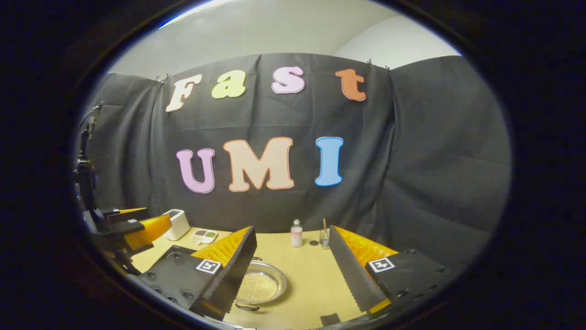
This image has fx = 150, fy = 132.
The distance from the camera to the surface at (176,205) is 75.8 centimeters.
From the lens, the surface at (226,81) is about 67.5 centimeters away.
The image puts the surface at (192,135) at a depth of 70.2 centimeters.
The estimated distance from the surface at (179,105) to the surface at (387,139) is 136.5 centimeters.
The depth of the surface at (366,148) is 76.7 centimeters.
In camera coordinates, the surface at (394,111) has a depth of 71.1 centimeters.
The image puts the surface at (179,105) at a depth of 66.1 centimeters.
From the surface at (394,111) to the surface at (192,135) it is 125.8 centimeters.
